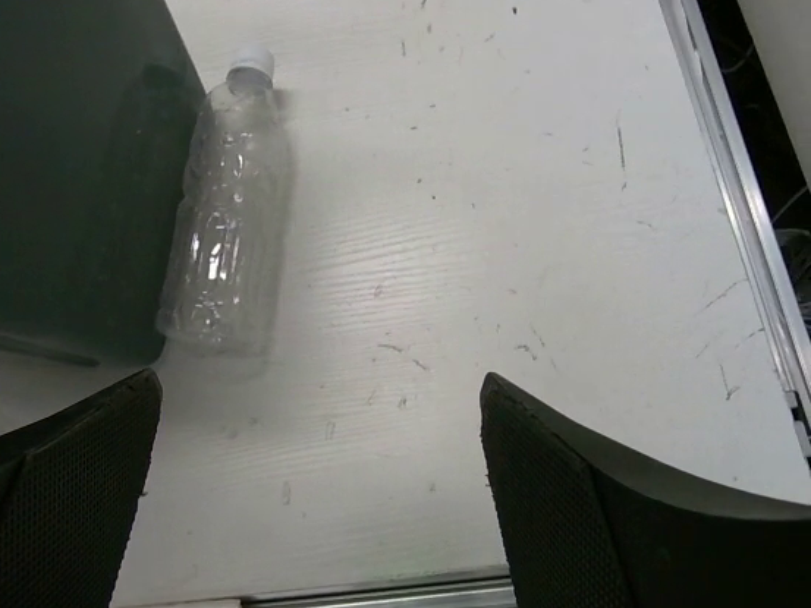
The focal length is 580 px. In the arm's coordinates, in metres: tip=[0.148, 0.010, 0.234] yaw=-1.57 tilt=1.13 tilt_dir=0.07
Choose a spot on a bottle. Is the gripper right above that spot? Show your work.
Bottle: at (226, 261)
Where the gripper would land: (380, 431)
Gap right in the image: about -0.087 m
Gap up in the image: about 0.097 m
Image right, in the arm's axes = (cos(yaw), sin(yaw)) = (cos(-1.57), sin(-1.57)) = (0.001, -1.000)
Image up, in the arm's axes = (-sin(yaw), cos(yaw)) = (1.000, 0.001)
Move = gap right * image right + gap up * image up = -0.087 * (0.001, -1.000) + 0.097 * (1.000, 0.001) = (0.097, 0.087) m
Target = tip + move = (0.148, 0.010) + (0.097, 0.087) = (0.245, 0.097) m
Distance to move = sqrt(0.097^2 + 0.087^2) = 0.130 m
Lined up (within 0.02 m)? 0.130 >= 0.02, so no
